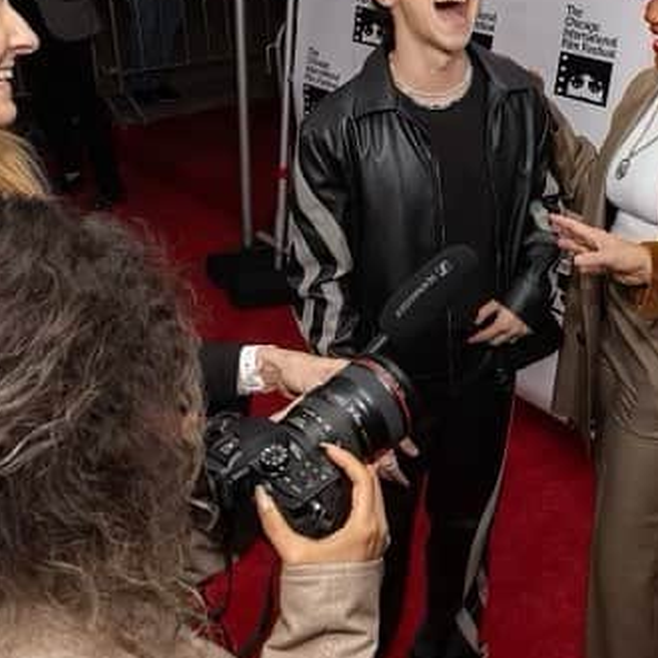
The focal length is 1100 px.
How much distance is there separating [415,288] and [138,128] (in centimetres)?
475

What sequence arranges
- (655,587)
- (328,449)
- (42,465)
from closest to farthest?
(42,465) → (328,449) → (655,587)

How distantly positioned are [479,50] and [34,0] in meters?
2.88

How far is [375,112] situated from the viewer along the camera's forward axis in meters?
1.68

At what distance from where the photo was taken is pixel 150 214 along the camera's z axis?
4633 millimetres

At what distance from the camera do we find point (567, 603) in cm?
229

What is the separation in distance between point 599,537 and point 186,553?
99 cm

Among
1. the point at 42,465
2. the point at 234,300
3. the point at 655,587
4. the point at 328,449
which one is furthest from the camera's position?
the point at 234,300

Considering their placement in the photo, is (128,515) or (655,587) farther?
(655,587)

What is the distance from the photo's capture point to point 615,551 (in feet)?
5.47

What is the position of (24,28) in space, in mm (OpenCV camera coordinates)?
(-354, -353, 1317)

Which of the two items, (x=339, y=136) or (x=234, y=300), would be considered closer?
(x=339, y=136)

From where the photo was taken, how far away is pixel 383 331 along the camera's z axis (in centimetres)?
126

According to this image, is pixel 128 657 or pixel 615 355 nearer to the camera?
pixel 128 657

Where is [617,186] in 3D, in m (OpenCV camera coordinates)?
(0.44, -0.22, 1.65)

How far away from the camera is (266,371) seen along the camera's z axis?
1516mm

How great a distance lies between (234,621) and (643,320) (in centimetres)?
107

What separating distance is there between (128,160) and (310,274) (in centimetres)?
379

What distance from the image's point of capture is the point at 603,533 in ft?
5.54

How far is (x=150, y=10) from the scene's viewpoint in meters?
6.29

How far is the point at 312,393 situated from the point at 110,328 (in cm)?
29

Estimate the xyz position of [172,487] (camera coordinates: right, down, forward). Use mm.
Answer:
(-111, 113, 825)

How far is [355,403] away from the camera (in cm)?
101
